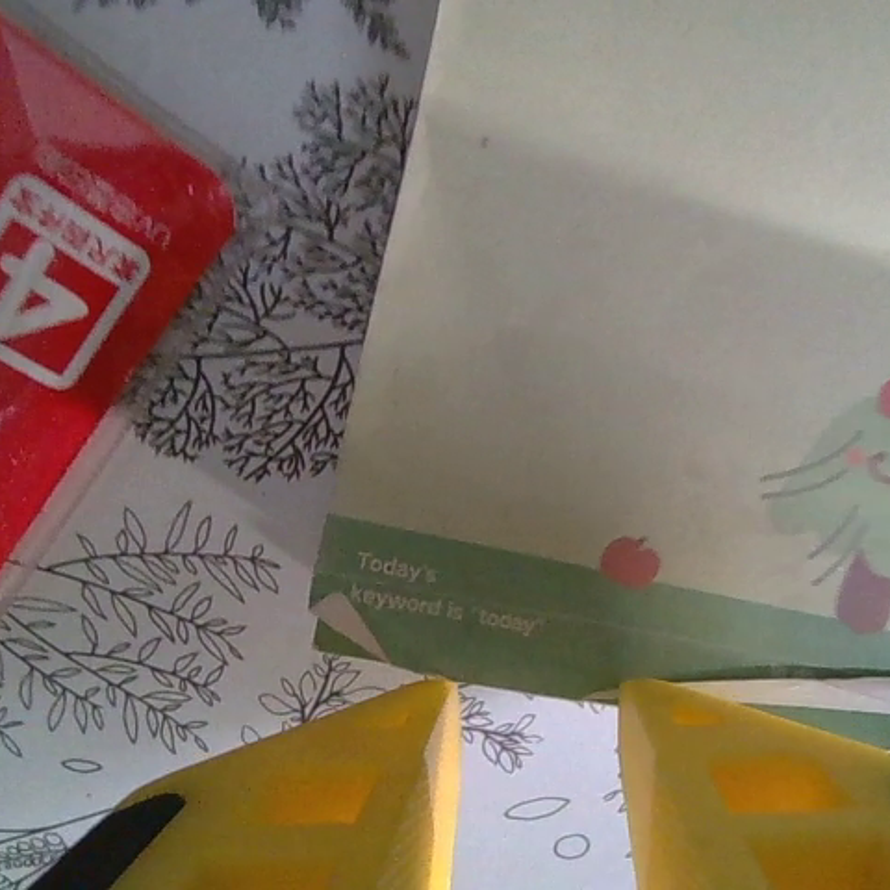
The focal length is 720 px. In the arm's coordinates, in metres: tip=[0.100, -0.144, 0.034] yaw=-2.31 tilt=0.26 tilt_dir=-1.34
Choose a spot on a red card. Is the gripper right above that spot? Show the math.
Red card: pixel (43, 316)
Where the gripper would land: (545, 710)
Offset right in the image ≈ -0.061 m
Offset up in the image ≈ 0.051 m
Image right, in the arm's axes = (cos(yaw), sin(yaw)) = (cos(-2.31), sin(-2.31)) = (-0.674, -0.739)
Image up, in the arm's axes = (-sin(yaw), cos(yaw)) = (0.739, -0.674)
Move = offset right · image right + offset up · image up = -0.061 · (-0.674, -0.739) + 0.051 · (0.739, -0.674) = (0.079, 0.011) m
New position = tip + move = (0.100, -0.144) + (0.079, 0.011) = (0.179, -0.133) m
Length of the move = √(0.079² + 0.011²) = 0.080 m
Lined up (within 0.02 m)? 0.080 ≥ 0.02, so no
